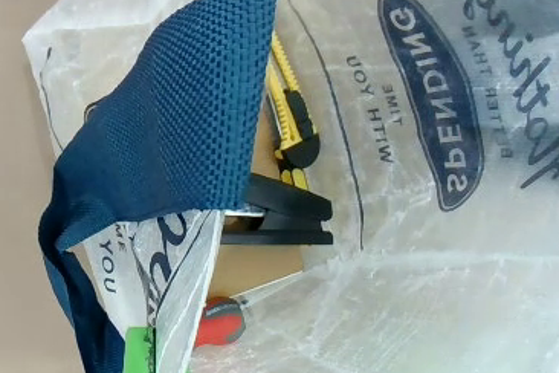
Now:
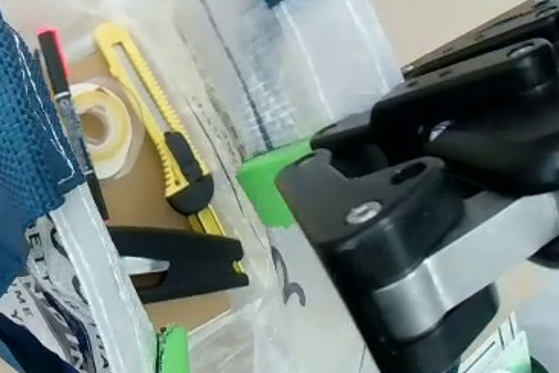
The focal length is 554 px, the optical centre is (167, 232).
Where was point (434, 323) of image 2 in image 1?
moved
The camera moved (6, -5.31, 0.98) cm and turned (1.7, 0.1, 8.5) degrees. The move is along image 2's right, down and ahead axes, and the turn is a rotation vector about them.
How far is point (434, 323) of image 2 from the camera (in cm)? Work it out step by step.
In image 1: it moved, so can't triangulate
Depth by eye ≈ 6.9 cm
